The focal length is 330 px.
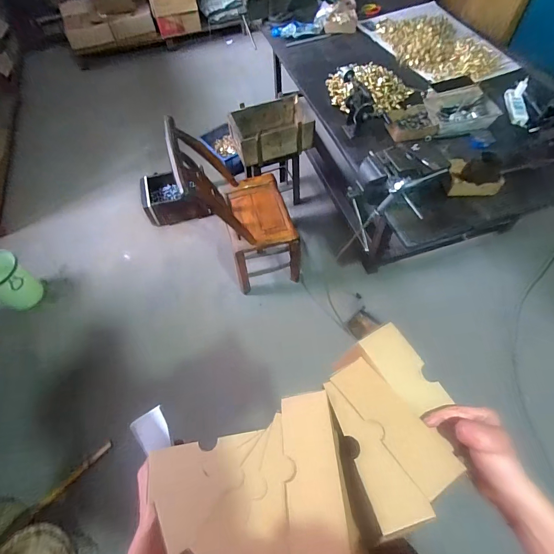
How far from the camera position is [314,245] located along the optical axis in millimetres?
1811

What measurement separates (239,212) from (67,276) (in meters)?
1.09

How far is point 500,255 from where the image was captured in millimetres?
1772

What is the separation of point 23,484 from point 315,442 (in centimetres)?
167.1

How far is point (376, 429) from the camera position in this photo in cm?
38.3

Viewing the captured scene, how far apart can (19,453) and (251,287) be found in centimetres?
126.7

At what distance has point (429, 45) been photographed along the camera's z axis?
1.62m

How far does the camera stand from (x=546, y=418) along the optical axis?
1559mm

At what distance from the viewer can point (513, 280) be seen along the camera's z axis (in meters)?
1.60

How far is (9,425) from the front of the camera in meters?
1.52

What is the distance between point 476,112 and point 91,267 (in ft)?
6.62

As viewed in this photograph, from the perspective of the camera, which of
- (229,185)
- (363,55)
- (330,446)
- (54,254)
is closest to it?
(330,446)

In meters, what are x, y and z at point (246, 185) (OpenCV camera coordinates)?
(-0.147, -0.439, 1.604)

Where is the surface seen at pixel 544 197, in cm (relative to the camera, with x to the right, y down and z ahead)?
(97.9, -29.2, 122.3)

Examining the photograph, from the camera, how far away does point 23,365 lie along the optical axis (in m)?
1.61

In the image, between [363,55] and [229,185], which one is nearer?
[229,185]

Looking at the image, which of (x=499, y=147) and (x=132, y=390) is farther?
(x=132, y=390)

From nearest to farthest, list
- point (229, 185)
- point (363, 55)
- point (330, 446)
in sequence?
1. point (330, 446)
2. point (229, 185)
3. point (363, 55)

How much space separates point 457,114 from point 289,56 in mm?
1168

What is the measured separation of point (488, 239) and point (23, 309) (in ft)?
8.06

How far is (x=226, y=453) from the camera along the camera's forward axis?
0.40 m

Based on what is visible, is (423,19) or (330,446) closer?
(330,446)

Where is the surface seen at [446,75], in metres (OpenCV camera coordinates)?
(0.784, -0.934, 1.545)
